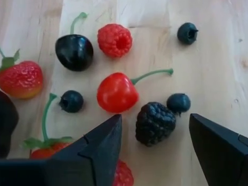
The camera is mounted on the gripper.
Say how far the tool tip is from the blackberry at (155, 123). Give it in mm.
About 11 mm.
